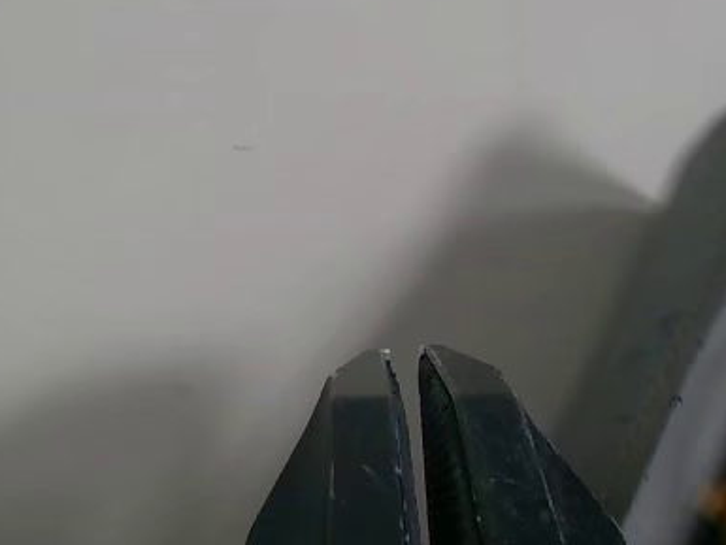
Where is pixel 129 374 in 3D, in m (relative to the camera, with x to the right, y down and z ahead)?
(-0.041, 0.018, 0.128)

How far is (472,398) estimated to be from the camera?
7.8 centimetres

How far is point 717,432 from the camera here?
158mm

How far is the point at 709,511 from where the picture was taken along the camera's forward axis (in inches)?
5.84

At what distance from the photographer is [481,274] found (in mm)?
161

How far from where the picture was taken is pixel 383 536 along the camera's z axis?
62 mm

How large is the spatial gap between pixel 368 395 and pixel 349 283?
2.85 inches

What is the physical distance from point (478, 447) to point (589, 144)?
0.134m

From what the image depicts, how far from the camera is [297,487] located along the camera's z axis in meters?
0.069

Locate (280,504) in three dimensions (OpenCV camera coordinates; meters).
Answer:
(-0.008, 0.022, 0.068)

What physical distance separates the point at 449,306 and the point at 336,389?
0.254ft

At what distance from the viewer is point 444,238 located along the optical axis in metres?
0.163

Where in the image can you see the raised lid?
(713, 264)

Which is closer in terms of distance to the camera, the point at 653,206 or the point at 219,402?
the point at 219,402

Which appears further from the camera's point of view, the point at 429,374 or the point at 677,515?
the point at 677,515

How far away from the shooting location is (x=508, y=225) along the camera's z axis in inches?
6.66

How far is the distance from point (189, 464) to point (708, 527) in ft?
0.335

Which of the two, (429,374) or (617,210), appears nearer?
(429,374)
